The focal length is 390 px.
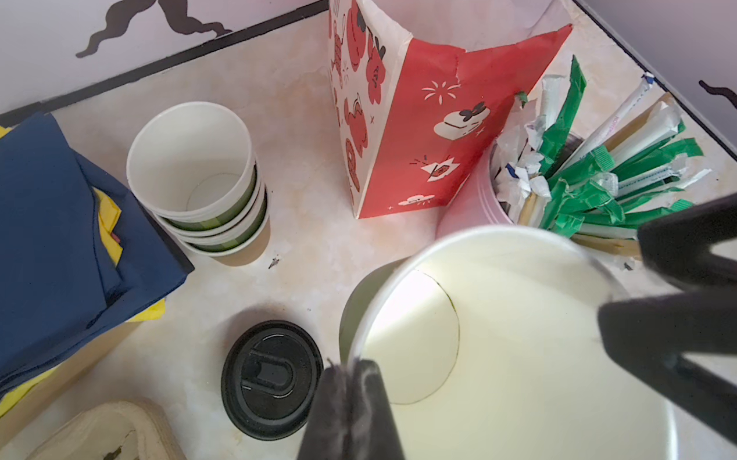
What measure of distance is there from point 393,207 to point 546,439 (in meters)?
0.29

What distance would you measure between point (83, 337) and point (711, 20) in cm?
79.5

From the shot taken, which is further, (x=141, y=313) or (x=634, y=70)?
(x=634, y=70)

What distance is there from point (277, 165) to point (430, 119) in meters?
0.25

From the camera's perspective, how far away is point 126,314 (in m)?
0.32

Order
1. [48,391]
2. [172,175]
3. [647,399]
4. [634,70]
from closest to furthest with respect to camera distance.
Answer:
[647,399]
[172,175]
[48,391]
[634,70]

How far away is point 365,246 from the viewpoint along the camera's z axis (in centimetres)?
43.7

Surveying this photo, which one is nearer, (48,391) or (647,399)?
(647,399)

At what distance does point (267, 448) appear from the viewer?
0.37 meters

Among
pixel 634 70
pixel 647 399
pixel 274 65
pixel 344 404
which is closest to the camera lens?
pixel 344 404

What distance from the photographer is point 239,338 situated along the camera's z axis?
0.36 metres

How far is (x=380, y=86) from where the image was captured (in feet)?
0.83

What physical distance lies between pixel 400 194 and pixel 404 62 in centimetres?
17.7

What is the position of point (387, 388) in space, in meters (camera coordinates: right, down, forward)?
(0.008, 0.062, 0.181)

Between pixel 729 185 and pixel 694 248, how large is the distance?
0.52 m

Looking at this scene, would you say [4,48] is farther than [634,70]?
No

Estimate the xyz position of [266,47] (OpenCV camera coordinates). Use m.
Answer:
(-0.143, -0.240, 0.509)

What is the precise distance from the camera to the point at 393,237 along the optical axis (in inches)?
17.44

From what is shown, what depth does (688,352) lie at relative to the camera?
92mm

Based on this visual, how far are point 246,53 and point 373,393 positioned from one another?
51.8 cm

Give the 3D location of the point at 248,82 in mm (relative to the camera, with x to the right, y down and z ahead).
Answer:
(-160, -184, 488)

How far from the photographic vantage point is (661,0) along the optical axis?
1.822ft

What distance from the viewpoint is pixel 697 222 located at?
118 millimetres
